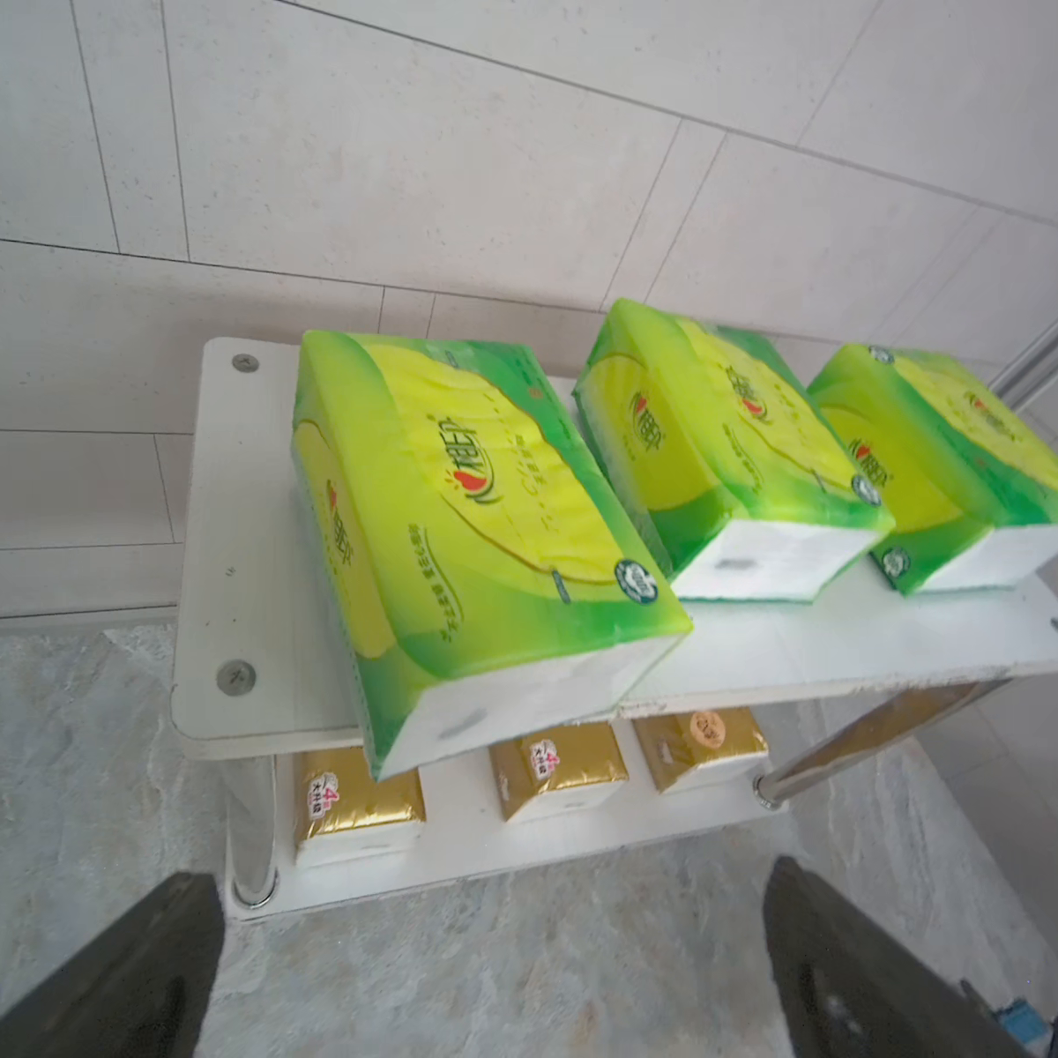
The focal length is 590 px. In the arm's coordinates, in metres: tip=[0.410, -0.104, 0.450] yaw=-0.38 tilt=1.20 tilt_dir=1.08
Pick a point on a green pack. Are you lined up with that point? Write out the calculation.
Green pack: pixel (987, 501)
Where the gripper would land if it went straight down: (318, 1054)
Gap right in the image ≈ 0.259 m
Gap up in the image ≈ 0.184 m
Image right, in the arm's axes = (cos(yaw), sin(yaw)) = (cos(-0.38), sin(-0.38)) = (0.929, -0.371)
Image up, in the arm's axes = (-sin(yaw), cos(yaw)) = (0.371, 0.929)
Move = gap right × image right + gap up × image up = 0.259 × (0.929, -0.371) + 0.184 × (0.371, 0.929) = (0.309, 0.075) m
Goal = tip + move = (0.410, -0.104) + (0.309, 0.075) = (0.719, -0.029) m
Length of the move = √(0.309² + 0.075²) = 0.318 m
Lined up (within 0.02 m)? 0.318 ≥ 0.02, so no
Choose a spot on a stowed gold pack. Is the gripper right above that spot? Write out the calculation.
Stowed gold pack: pixel (558, 769)
Where the gripper would land if it went straight down: (318, 1054)
Gap right in the image ≈ 0.133 m
Gap up in the image ≈ 0.148 m
Image right, in the arm's axes = (cos(yaw), sin(yaw)) = (cos(-0.38), sin(-0.38)) = (0.929, -0.371)
Image up, in the arm's axes = (-sin(yaw), cos(yaw)) = (0.371, 0.929)
Move = gap right × image right + gap up × image up = 0.133 × (0.929, -0.371) + 0.148 × (0.371, 0.929) = (0.178, 0.088) m
Goal = tip + move = (0.410, -0.104) + (0.178, 0.088) = (0.588, -0.016) m
Length of the move = √(0.178² + 0.088²) = 0.199 m
Lined up (within 0.02 m)? 0.199 ≥ 0.02, so no
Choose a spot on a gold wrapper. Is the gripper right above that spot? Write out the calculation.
Gold wrapper: pixel (688, 740)
Where the gripper would land if it went straight down: (318, 1054)
Gap right in the image ≈ 0.248 m
Gap up in the image ≈ 0.184 m
Image right, in the arm's axes = (cos(yaw), sin(yaw)) = (cos(-0.38), sin(-0.38)) = (0.929, -0.371)
Image up, in the arm's axes = (-sin(yaw), cos(yaw)) = (0.371, 0.929)
Move = gap right × image right + gap up × image up = 0.248 × (0.929, -0.371) + 0.184 × (0.371, 0.929) = (0.299, 0.079) m
Goal = tip + move = (0.410, -0.104) + (0.299, 0.079) = (0.709, -0.025) m
Length of the move = √(0.299² + 0.079²) = 0.309 m
Lined up (within 0.02 m)? 0.309 ≥ 0.02, so no
